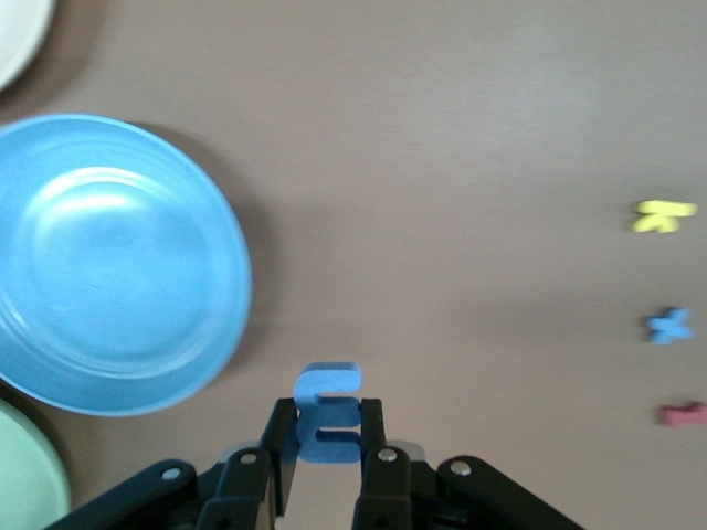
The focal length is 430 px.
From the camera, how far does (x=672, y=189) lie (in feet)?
0.972

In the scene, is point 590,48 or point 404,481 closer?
point 404,481

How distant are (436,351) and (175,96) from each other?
0.252 m

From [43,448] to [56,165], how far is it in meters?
0.203

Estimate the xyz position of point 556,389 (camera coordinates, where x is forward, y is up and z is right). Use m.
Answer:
(0.329, -0.095, 0.155)

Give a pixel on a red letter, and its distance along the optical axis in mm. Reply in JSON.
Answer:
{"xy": [685, 414], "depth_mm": 331}

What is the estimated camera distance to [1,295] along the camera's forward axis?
0.289 metres

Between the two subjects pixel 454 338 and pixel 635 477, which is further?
pixel 635 477

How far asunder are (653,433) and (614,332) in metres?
0.097

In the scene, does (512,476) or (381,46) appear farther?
(512,476)

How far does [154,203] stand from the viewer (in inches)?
11.12

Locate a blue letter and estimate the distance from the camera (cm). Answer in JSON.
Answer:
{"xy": [328, 412], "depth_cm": 15.1}

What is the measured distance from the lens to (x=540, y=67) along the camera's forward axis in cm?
27.6

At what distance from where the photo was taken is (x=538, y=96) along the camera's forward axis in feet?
0.919

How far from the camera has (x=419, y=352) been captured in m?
0.319

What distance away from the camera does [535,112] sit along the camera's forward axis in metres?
0.282

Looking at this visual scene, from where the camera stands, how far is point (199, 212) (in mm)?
281

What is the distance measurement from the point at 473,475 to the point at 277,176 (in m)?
0.229

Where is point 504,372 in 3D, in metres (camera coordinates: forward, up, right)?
(0.324, -0.081, 0.113)
